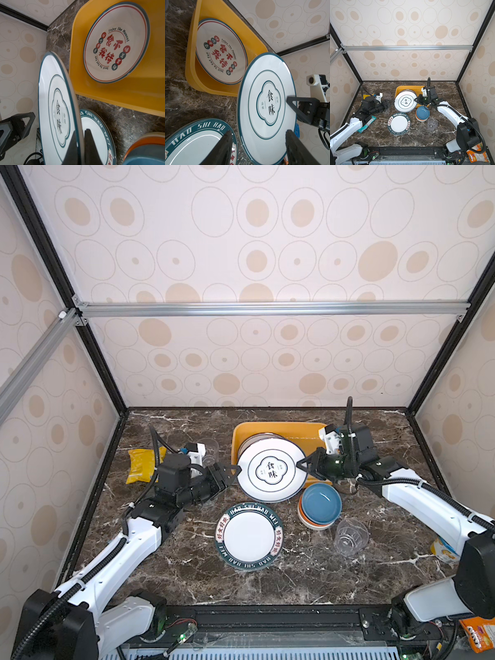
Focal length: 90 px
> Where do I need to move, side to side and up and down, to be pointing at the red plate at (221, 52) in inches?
Move 4.5 in left and 1.4 in up to align with the red plate at (221, 52).
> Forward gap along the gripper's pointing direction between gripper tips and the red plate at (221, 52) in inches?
Approx. 9.7 in.
